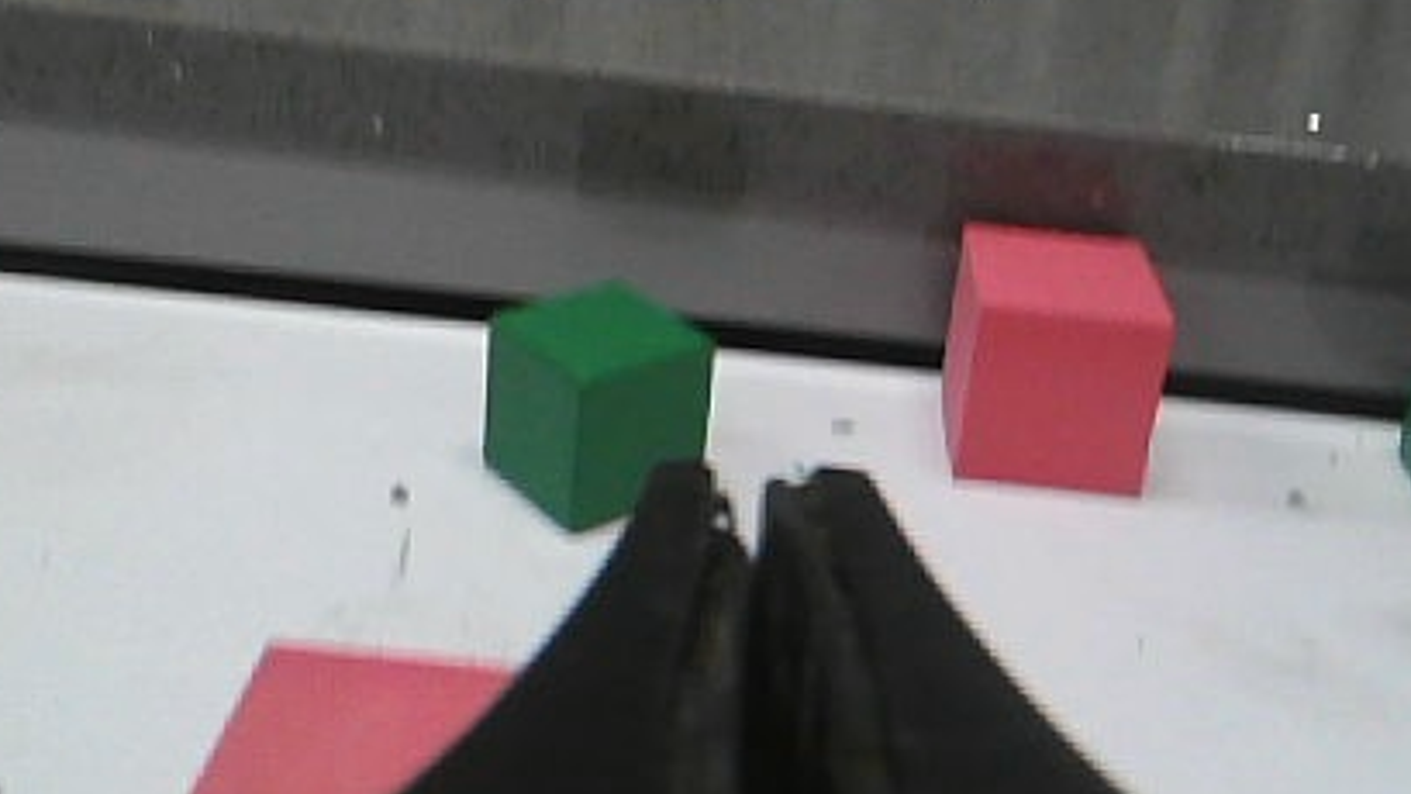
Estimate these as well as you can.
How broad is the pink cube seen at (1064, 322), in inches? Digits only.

2.7

